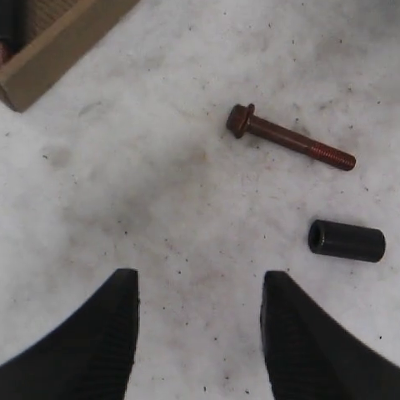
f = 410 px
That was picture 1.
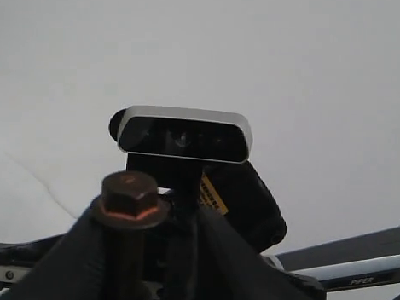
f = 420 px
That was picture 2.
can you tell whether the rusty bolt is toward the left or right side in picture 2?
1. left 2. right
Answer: 1
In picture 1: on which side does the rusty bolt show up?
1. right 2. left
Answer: 1
